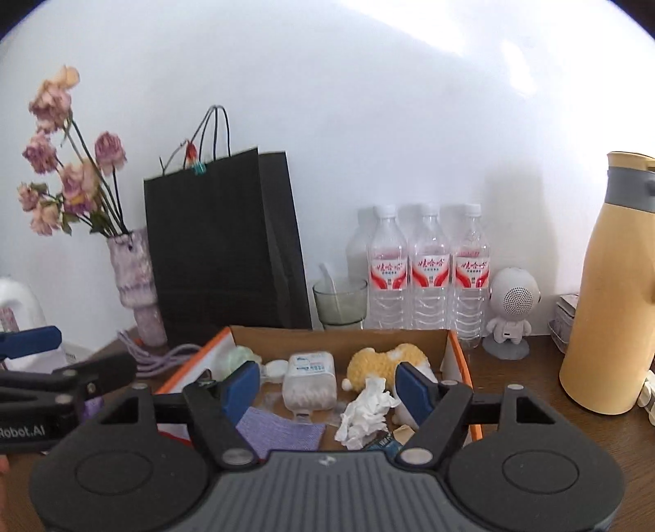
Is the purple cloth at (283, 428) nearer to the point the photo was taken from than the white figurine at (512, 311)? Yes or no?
Yes
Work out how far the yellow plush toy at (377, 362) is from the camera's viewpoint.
14 in
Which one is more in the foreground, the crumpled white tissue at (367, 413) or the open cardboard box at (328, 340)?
The crumpled white tissue
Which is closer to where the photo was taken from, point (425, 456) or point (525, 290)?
Point (425, 456)
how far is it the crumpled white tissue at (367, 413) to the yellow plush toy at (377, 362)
3 in
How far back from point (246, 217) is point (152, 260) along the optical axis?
3 in
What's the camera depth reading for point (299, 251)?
20 in
